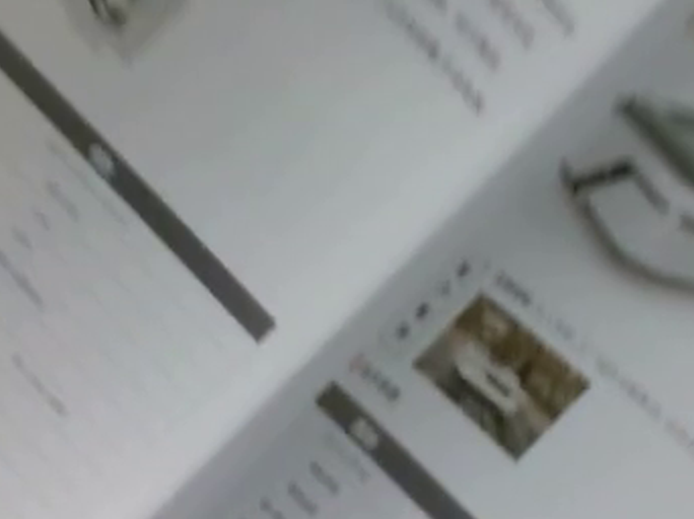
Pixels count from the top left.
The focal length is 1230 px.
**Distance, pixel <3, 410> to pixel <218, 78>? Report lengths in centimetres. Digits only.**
11.0

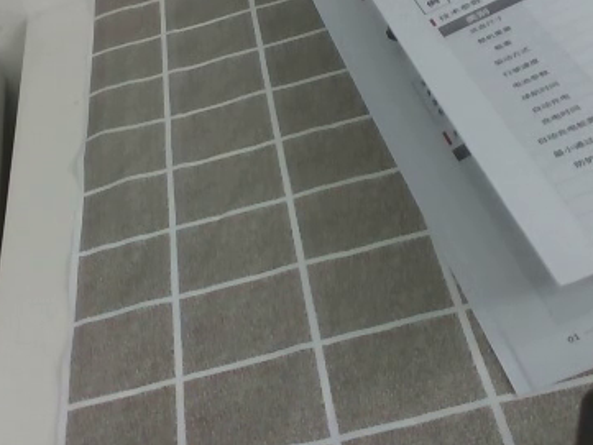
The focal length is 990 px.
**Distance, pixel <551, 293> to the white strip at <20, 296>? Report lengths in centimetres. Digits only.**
21.1

